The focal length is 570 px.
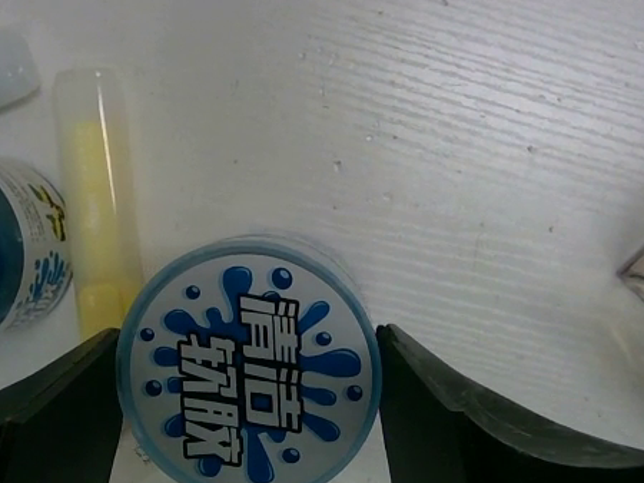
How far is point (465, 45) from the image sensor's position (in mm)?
193

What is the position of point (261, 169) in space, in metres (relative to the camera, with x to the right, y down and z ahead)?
(-0.021, -0.024, 0.194)

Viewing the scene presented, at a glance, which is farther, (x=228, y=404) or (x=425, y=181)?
(x=425, y=181)

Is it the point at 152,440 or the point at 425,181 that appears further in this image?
the point at 425,181

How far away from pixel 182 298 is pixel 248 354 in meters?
0.02

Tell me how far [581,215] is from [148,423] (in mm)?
153

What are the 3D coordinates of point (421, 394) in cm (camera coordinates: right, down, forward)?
(1.7, 2.7, 10.1)

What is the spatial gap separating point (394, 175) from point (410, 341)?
0.259ft

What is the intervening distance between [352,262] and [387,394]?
0.235ft

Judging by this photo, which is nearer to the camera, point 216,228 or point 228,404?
point 228,404

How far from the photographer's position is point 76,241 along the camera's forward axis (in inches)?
7.26

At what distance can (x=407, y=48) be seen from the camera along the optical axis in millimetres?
192

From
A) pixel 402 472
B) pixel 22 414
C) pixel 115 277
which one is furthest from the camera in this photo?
pixel 115 277

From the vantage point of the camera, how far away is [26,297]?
0.528ft

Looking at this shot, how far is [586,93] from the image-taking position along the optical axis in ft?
0.64

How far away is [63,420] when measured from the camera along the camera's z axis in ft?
0.31

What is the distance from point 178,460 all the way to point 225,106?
0.383 feet

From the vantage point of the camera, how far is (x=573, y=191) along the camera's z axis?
0.641 feet

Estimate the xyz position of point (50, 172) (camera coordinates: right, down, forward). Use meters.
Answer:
(-0.096, -0.024, 0.194)

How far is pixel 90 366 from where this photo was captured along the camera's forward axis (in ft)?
0.36

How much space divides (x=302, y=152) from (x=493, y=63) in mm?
69

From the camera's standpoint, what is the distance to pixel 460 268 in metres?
0.20

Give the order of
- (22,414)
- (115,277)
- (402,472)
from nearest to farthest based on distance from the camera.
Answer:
(22,414) < (402,472) < (115,277)
